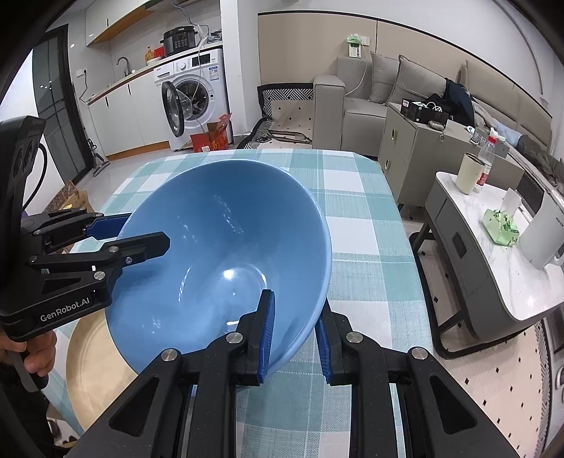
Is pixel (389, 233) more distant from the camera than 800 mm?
nope
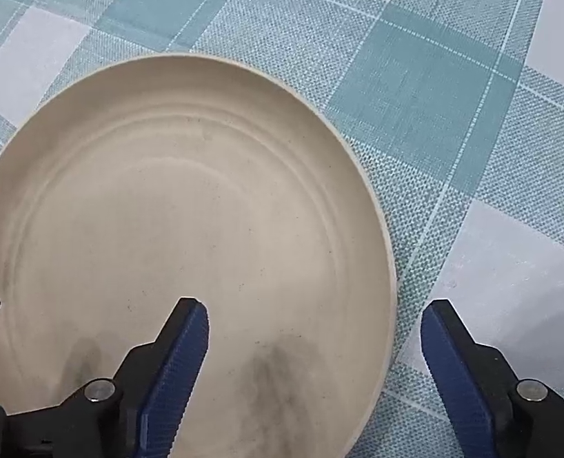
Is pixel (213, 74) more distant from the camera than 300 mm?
nope
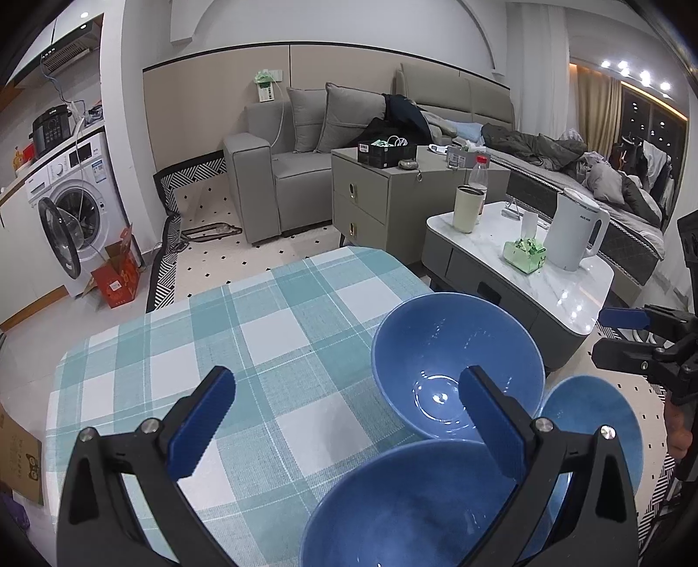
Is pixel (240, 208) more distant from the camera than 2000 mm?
nope
